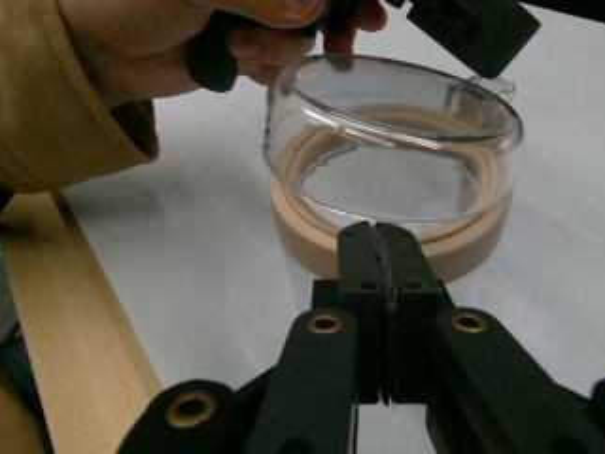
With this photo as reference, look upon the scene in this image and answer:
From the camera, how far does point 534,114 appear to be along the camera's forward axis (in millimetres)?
299

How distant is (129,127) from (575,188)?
0.27 metres

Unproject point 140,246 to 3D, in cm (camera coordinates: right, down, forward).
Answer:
(-9.6, 1.2, 25.5)

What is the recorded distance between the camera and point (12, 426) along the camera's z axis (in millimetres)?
233

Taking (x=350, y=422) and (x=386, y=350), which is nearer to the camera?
(x=350, y=422)

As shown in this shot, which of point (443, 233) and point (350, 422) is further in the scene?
point (443, 233)

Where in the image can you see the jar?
(392, 171)

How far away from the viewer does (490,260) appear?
0.699 ft

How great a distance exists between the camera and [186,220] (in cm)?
26.6

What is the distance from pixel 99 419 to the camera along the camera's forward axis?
201 mm

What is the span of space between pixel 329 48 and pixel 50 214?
0.797ft

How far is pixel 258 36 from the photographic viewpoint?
18.3cm

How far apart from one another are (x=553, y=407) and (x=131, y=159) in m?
0.23

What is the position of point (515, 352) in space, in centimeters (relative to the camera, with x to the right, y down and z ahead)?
(3.2, 1.9, 5.9)

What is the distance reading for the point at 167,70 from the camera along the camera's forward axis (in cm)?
20.9

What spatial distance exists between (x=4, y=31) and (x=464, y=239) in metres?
0.21

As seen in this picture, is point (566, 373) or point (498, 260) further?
point (498, 260)

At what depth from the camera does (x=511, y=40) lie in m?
0.13
